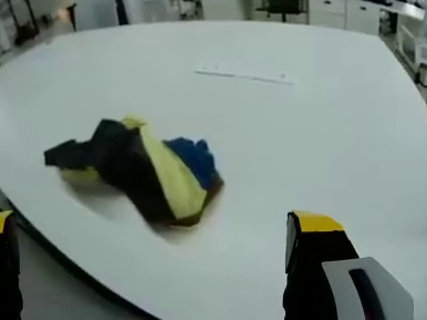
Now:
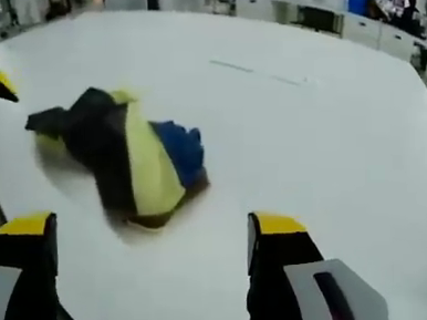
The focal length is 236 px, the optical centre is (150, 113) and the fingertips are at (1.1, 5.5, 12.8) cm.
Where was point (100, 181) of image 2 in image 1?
[134, 198]
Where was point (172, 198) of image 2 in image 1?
[198, 201]
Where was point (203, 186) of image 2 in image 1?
[219, 185]
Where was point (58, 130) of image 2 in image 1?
[84, 162]
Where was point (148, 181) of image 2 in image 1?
[177, 190]
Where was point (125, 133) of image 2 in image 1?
[147, 154]
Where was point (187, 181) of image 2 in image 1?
[206, 184]
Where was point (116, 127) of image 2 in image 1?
[137, 151]
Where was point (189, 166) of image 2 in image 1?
[205, 172]
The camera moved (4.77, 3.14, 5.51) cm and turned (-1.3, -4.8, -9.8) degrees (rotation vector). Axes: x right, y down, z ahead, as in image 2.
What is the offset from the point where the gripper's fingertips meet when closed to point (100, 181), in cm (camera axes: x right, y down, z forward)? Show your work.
Match in image 1: (134, 198)
Lens distortion: small
Corrected for the turn = (134, 198) rotated by (1.3, 4.8, 9.8) degrees = (140, 189)
Disparity in x = 140 - 100 = 40 px
Pixels from centre = 140 - 150 = -10 px
Depth = (focal length * move right - pixels from centre * move ahead) / disparity = (236 * 4.77 - (-10) * 5.51) / 40 = (1125.72 - (-55.1)) / 40 = 1180.82 / 40 = 29.5 cm
Right of the camera ~ -6.5 cm
Down from the camera ~ 8.9 cm
Offset = (right, down, depth) - fingertips = (-6.5, 8.9, 29.5) - (1.1, 5.5, 12.8) = (-7.6, 3.4, 16.7) cm
Would closing now pinch that exact spot? no
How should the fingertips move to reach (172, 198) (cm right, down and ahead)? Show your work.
Match in image 1: (198, 201)
Lens distortion: too large to triangulate
Depth ~ 25.9 cm
Right of the camera ~ 2.5 cm
Down from the camera ~ 9.9 cm
Offset = (right, down, depth) - fingertips = (2.5, 9.9, 25.9) - (1.1, 5.5, 12.8) = (1.4, 4.4, 13.1) cm
Would closing now pinch that exact spot? no
